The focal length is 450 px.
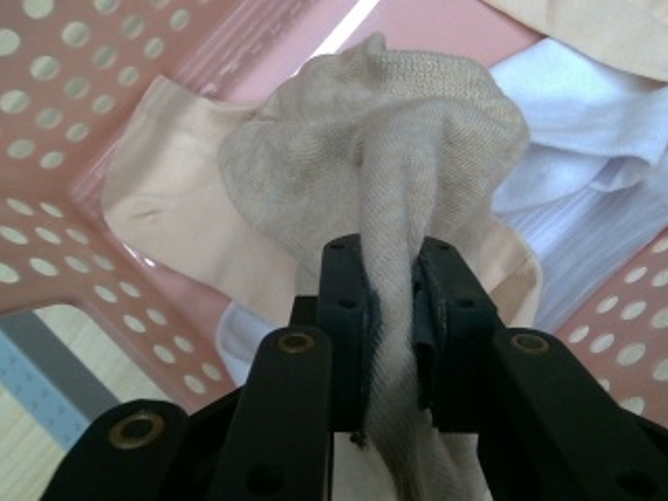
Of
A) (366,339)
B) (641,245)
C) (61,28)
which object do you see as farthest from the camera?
(641,245)

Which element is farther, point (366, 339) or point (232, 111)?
point (232, 111)

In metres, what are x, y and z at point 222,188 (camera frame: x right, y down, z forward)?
(-0.047, -0.026, 0.192)

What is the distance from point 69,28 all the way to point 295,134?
0.081 m

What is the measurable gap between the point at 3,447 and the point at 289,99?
7.78 inches

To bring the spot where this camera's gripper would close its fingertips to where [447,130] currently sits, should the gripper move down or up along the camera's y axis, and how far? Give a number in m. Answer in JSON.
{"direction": "up", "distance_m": 0.039}

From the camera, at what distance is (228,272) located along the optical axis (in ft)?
0.621

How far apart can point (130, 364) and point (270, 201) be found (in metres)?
0.104

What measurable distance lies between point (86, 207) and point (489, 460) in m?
0.190

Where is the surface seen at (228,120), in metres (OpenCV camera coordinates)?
(-0.044, -0.054, 0.189)

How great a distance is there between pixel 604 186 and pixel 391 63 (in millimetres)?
90

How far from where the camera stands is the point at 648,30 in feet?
0.577

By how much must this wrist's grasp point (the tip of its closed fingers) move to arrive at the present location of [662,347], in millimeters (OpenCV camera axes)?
(80, 20, 11)

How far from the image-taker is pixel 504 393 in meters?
0.065

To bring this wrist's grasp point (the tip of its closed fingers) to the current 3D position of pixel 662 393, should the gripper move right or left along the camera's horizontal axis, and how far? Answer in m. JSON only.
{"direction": "right", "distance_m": 0.071}

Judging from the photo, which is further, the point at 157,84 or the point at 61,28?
the point at 157,84

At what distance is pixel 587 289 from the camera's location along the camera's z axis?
0.176m

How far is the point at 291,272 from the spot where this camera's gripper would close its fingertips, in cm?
7.9

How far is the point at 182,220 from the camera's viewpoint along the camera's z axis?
7.61 inches

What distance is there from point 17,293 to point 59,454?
109 millimetres

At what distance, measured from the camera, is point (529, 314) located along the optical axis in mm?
151

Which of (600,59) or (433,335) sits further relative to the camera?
(600,59)

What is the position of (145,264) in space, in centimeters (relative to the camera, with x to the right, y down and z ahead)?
(-8.1, 0.6, 19.6)

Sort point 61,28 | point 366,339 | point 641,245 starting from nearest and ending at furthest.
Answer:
point 366,339, point 61,28, point 641,245

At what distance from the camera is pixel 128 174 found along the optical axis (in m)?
0.194

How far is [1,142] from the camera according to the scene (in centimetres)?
15.9

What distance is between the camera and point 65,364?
12.3cm
